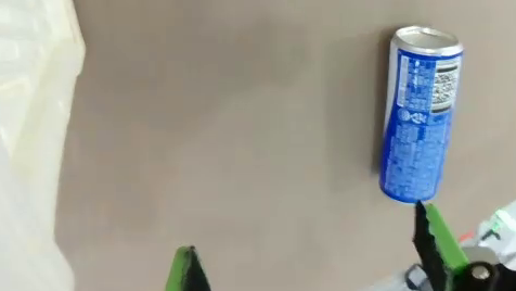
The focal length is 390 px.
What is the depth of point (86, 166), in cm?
23.0
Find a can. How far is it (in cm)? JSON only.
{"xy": [425, 59], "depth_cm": 24.7}
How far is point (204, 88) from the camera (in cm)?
24.0
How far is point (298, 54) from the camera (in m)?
0.255
